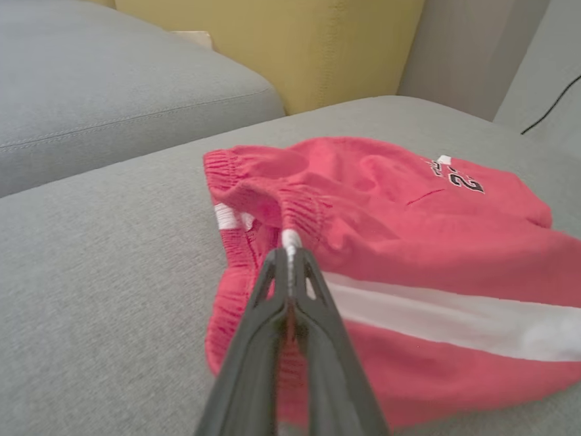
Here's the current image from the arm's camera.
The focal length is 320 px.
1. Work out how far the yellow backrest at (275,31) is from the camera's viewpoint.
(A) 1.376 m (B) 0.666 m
B
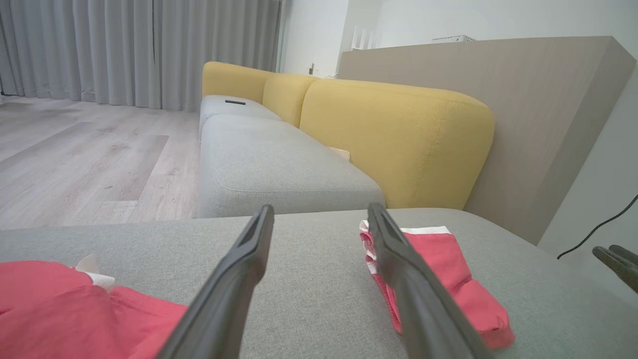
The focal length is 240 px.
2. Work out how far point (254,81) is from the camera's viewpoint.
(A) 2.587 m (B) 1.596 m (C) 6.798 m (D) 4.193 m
A
